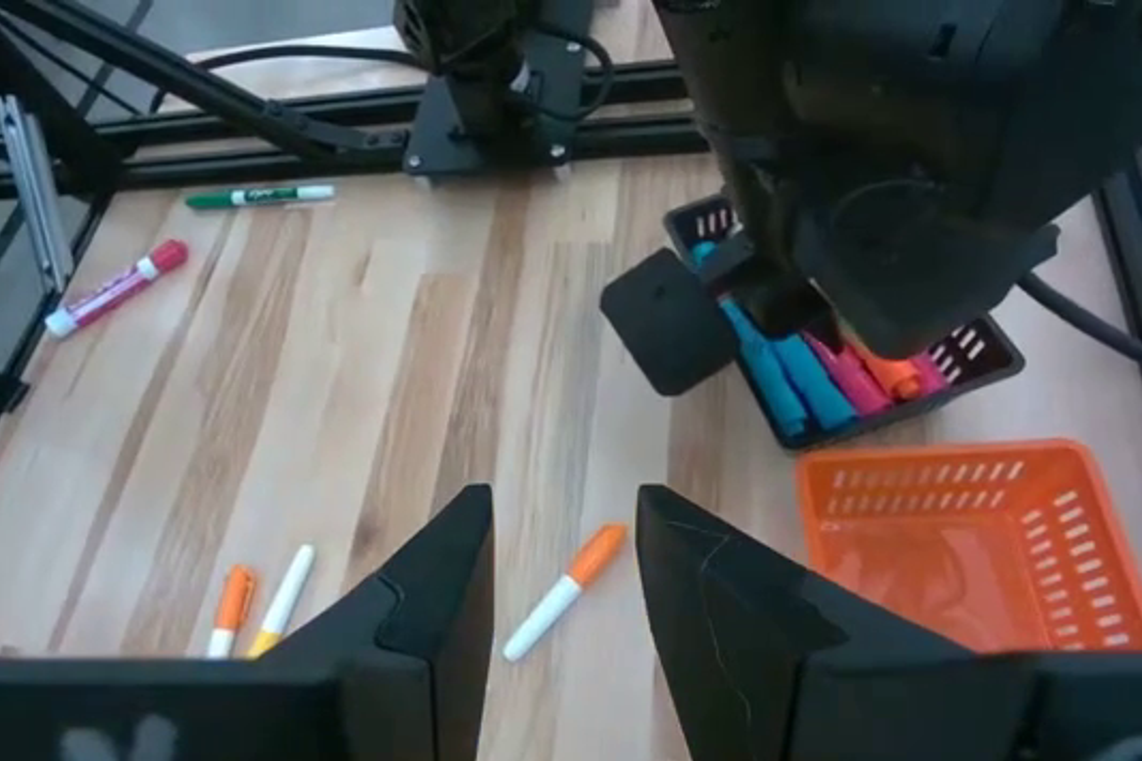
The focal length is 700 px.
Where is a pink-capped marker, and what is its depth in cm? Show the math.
Position in the image: (75, 317)
Edge pixels: (51, 330), (186, 246)
Span in the image = sqrt((186 - 51)**2 + (330 - 246)**2) = 159 px
Actual span ~ 12.2 cm
Depth = focal length * actual span / span in the image = 700 * 12.2 / 159 = 53.7 cm
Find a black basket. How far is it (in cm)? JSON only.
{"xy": [978, 355], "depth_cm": 32.4}
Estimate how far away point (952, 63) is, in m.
0.143
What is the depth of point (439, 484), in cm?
40.6
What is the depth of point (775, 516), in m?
0.352
